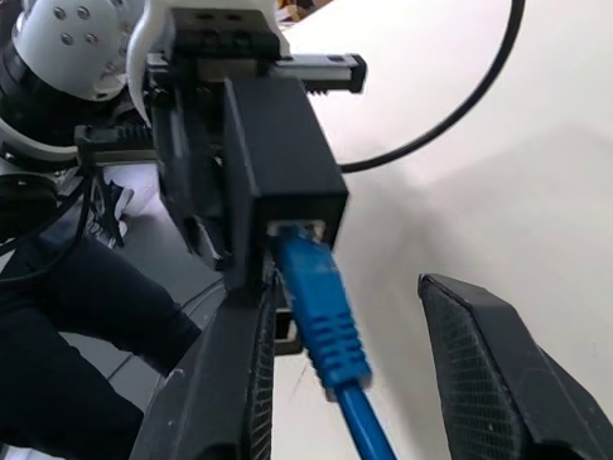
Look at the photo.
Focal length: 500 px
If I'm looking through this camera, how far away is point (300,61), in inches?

Close to 6.8 inches.

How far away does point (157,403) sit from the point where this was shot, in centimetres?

It's about 6.4 centimetres away.

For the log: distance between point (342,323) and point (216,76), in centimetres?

Somewhere around 9.3 centimetres.

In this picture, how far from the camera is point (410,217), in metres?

Roughly 0.299 metres from the viewpoint.

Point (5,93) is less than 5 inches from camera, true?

No.

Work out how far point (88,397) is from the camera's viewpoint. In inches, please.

Estimated at 29.5 inches.

